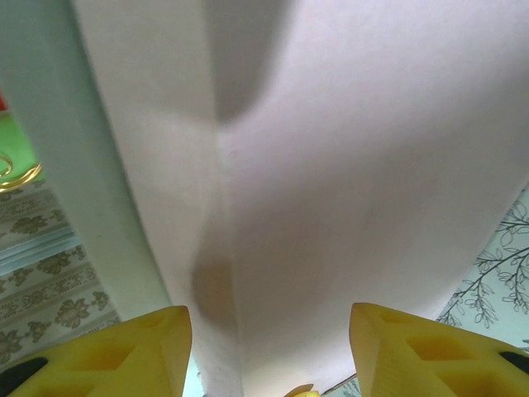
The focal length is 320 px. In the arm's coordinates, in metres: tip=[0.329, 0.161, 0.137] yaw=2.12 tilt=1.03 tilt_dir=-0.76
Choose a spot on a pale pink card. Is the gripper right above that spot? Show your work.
Pale pink card: pixel (331, 165)
Where the gripper would land: (337, 281)
Error right in the image ≈ -0.001 m
Error up in the image ≈ 0.045 m
Image right, in the arm's axes = (cos(yaw), sin(yaw)) = (cos(2.12), sin(2.12)) = (-0.522, 0.853)
Image up, in the arm's axes = (-sin(yaw), cos(yaw)) = (-0.853, -0.522)
Move = error right * image right + error up * image up = -0.001 * (-0.522, 0.853) + 0.045 * (-0.853, -0.522) = (-0.038, -0.024) m
Target = tip + move = (0.329, 0.161) + (-0.038, -0.024) = (0.291, 0.137) m
Distance to move = sqrt((-0.038)^2 + (-0.024)^2) = 0.045 m
Lined up (within 0.02 m)? 0.045 >= 0.02, so no
